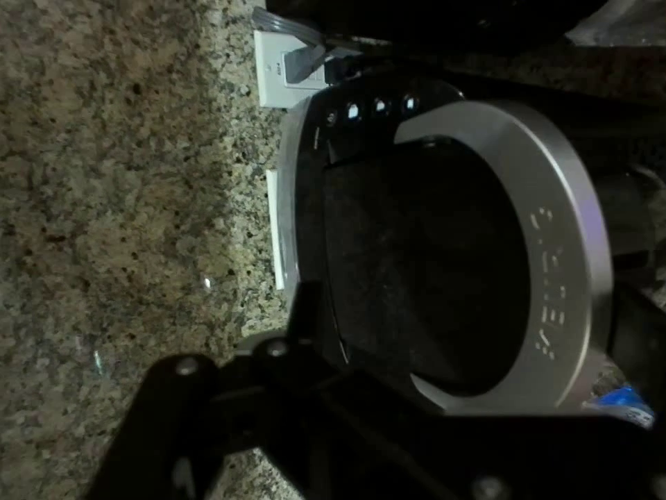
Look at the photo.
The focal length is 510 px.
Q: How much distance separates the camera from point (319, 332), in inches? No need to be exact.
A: It's about 5 in away.
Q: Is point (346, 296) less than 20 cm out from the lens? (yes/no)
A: no
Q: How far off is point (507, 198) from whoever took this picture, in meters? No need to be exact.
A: Maybe 0.18 m.
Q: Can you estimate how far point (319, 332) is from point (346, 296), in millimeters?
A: My estimate is 146 mm.
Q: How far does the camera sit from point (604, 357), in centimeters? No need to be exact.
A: 16 cm from the camera.
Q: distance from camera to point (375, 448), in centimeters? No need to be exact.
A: That's 8 cm.
